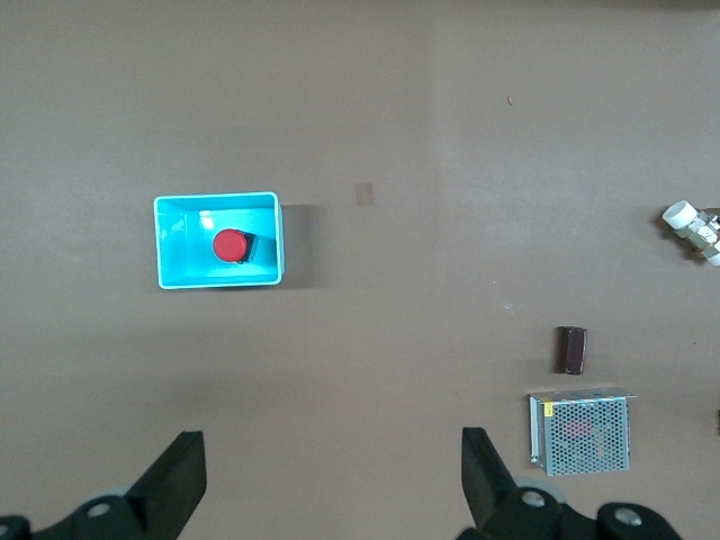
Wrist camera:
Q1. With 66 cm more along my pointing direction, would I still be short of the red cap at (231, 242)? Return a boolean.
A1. False

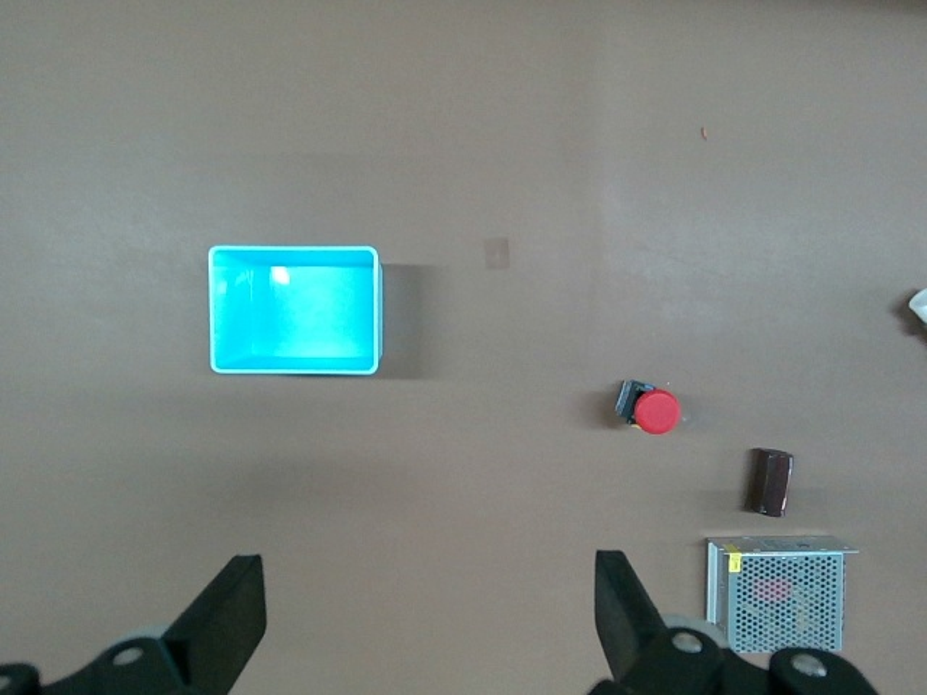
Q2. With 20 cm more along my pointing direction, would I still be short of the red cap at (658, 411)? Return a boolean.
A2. True

